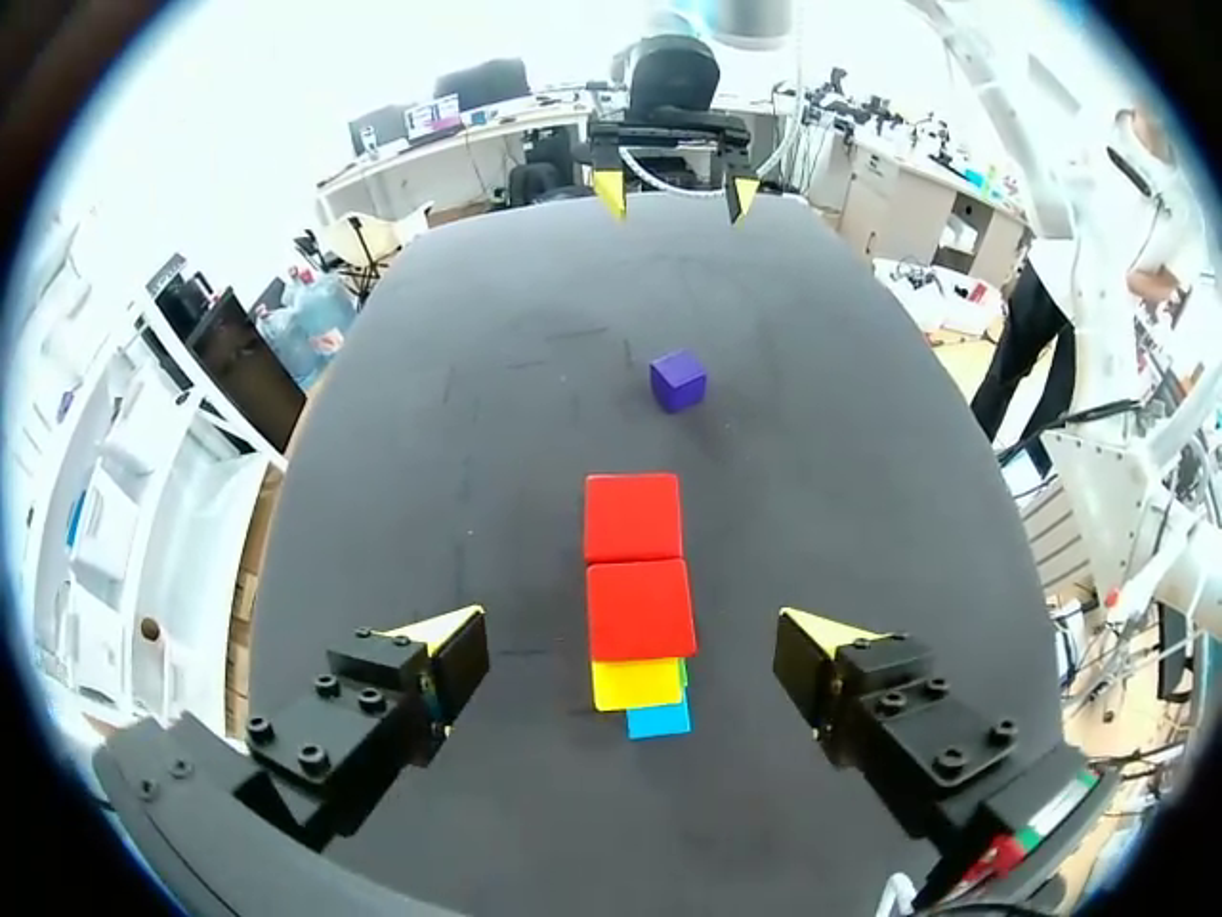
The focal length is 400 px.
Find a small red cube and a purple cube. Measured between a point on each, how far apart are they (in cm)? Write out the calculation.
Small red cube: pixel (634, 516), depth ≈ 13.0 cm
Purple cube: pixel (676, 373), depth ≈ 28.6 cm
Offset across the image ≈ 9.1 cm
Depth offset = 28.6 - 13.0 = 15.6 cm
Straight-line distance = sqrt(offset across the image^2 + depth offset^2) = sqrt(9.1^2 + 15.6^2) = 18.1 cm
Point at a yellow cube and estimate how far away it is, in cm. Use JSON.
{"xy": [652, 682], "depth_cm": 13.2}
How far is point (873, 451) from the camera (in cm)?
28.0
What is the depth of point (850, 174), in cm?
143.8
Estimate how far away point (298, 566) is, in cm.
24.6
